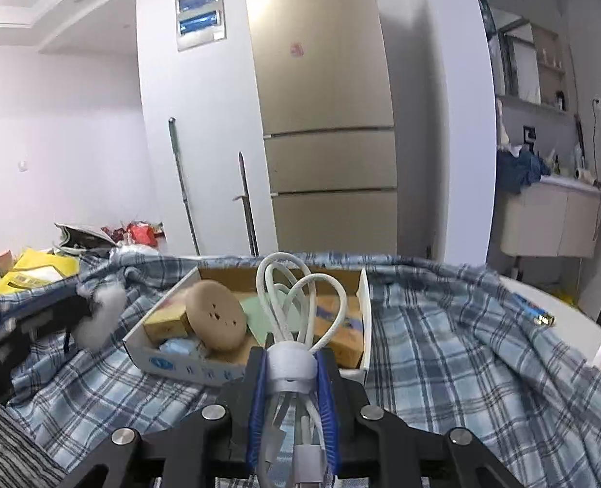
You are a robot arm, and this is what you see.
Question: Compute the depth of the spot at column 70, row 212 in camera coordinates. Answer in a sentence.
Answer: The depth of the spot at column 70, row 212 is 2273 millimetres.

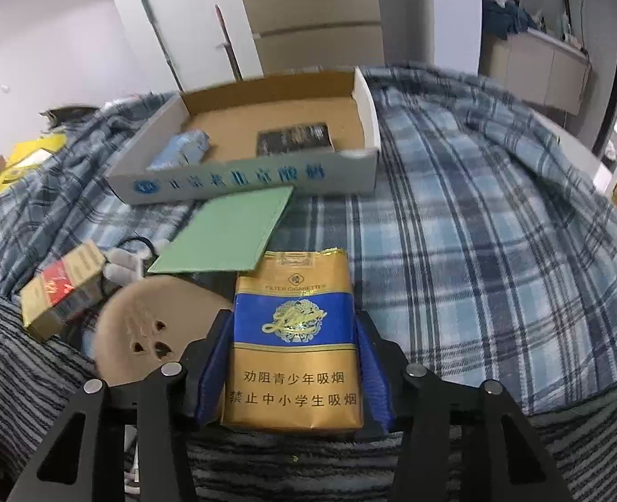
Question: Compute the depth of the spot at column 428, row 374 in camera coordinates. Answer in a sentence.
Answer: The depth of the spot at column 428, row 374 is 73 millimetres.

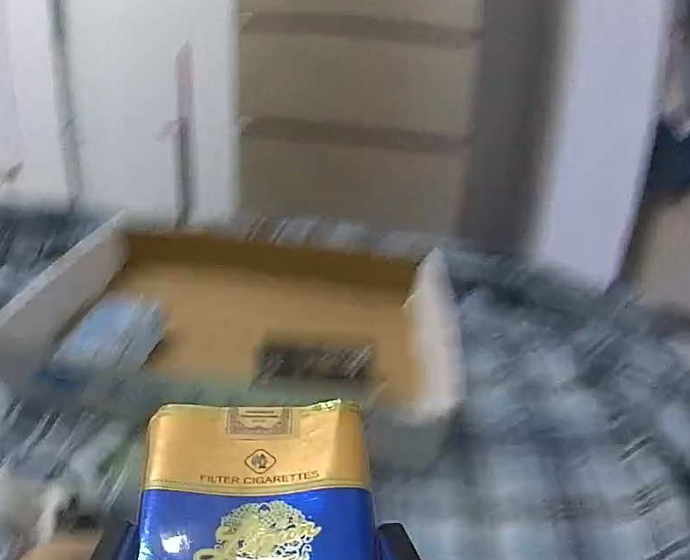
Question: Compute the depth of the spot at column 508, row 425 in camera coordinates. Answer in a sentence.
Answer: The depth of the spot at column 508, row 425 is 290 millimetres.

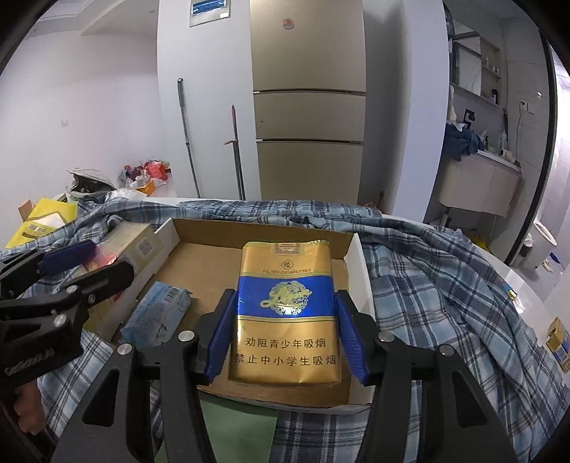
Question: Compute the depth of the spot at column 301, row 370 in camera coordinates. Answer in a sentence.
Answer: The depth of the spot at column 301, row 370 is 79 millimetres.

